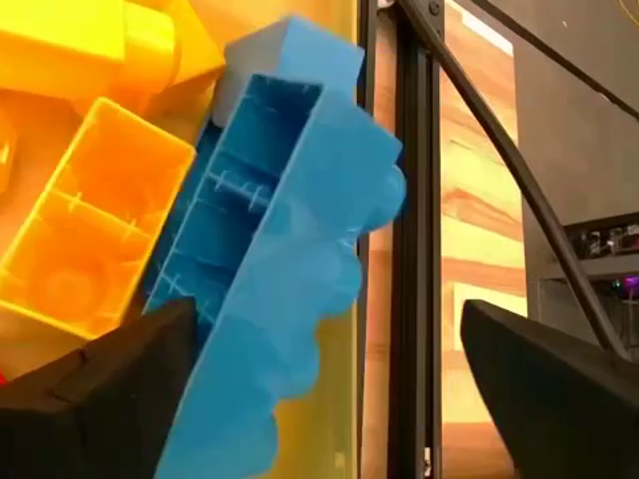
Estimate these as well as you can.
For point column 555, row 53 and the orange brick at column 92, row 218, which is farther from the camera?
point column 555, row 53
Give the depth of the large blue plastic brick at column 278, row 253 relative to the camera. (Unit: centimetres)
10.1 cm
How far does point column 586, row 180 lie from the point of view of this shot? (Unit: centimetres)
242.7 cm
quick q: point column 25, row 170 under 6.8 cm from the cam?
no
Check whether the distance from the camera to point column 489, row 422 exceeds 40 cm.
no
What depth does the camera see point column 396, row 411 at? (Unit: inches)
9.3 in
